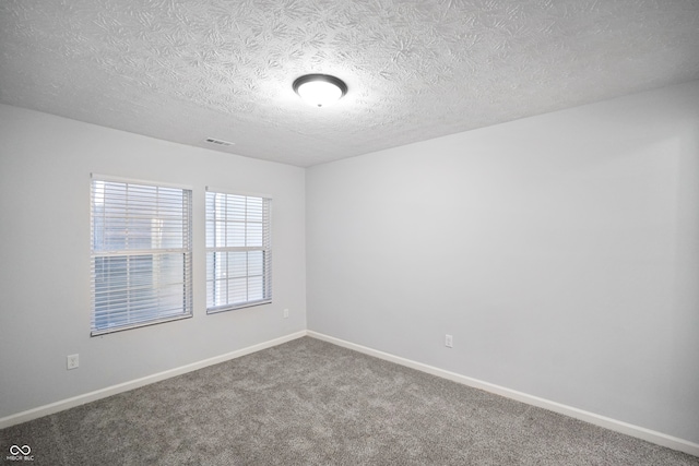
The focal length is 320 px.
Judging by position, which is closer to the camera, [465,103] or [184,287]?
[465,103]

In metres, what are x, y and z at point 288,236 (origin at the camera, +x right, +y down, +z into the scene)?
(-0.85, 0.05, 4.57)

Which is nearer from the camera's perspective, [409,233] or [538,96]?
[538,96]

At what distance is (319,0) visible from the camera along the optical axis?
4.51ft

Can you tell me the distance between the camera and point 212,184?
3740 mm

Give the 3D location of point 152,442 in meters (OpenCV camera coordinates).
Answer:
(-1.37, 1.46, 2.26)

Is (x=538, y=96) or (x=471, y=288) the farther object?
(x=471, y=288)

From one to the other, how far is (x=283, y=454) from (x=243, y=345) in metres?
2.05

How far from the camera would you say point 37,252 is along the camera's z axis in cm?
262

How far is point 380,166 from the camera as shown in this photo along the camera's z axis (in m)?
3.91

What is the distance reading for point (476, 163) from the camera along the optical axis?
312 centimetres

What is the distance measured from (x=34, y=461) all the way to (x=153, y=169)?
2.42 meters

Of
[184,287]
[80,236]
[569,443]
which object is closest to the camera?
[569,443]

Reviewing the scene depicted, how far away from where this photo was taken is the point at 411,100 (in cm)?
244

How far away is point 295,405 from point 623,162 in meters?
3.21

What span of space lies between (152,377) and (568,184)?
13.7 feet

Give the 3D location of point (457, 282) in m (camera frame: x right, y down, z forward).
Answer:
(1.08, 0.49, 3.26)

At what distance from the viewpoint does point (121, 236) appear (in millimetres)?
3080

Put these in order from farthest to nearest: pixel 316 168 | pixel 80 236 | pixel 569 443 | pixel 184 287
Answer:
pixel 316 168
pixel 184 287
pixel 80 236
pixel 569 443

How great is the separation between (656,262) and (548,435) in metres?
1.45

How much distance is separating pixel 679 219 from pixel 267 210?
156 inches

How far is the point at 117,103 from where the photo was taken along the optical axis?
8.00 ft

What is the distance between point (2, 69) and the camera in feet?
6.37
